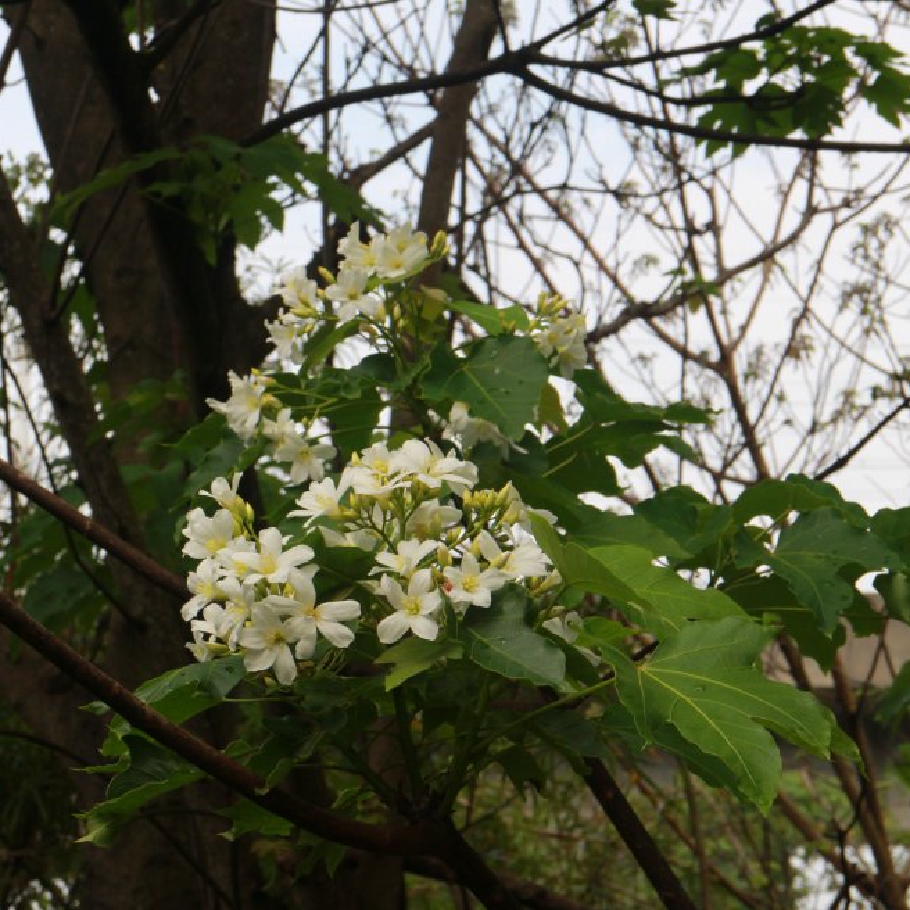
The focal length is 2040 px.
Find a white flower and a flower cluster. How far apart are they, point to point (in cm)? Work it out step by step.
White flower: pixel (315, 613), depth ≈ 88.3 cm
Flower cluster: pixel (371, 490), depth ≈ 91.1 cm
Difference across the image ≈ 5.9 cm
Depth difference = 91.1 − 88.3 = 2.8 cm
Total distance = √(difference across the image² + depth difference²) = √(5.9² + 2.8²) = 6.5 cm
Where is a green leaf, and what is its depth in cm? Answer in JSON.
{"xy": [722, 704], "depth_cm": 86.0}
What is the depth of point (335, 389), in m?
1.111
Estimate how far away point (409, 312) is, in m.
1.118
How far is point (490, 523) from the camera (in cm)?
95.3
